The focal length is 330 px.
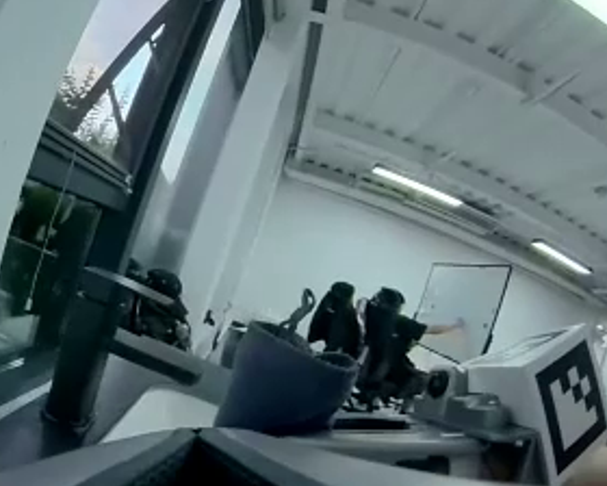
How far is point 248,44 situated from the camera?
2.174 meters

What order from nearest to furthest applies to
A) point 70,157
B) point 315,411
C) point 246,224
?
point 315,411 < point 70,157 < point 246,224

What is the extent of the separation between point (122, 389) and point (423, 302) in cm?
372.1

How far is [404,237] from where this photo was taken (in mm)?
4589

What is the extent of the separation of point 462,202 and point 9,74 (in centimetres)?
477.2

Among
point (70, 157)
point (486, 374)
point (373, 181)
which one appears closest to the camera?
point (486, 374)

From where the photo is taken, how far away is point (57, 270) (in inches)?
32.43

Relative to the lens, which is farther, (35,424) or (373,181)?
(373,181)

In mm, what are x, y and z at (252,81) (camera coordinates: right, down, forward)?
(-263, -980, 1901)

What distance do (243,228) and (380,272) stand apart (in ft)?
7.710

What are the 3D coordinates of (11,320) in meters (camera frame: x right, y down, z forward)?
(-0.815, 0.215, 0.675)

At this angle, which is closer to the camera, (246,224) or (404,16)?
(404,16)

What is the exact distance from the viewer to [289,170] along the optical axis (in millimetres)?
4415

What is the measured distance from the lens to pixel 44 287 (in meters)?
0.786

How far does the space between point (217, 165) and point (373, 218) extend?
3.076 m

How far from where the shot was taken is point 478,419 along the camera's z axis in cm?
15.5

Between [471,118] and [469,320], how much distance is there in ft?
5.818

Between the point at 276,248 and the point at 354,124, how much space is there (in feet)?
5.864

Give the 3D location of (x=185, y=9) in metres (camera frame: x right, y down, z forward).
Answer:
(-0.358, -0.837, 0.992)

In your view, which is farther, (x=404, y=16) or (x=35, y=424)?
(x=404, y=16)

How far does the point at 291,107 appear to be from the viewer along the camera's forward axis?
3047mm

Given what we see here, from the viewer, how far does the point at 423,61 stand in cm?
249.7

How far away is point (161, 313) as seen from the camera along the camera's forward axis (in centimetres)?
139.9
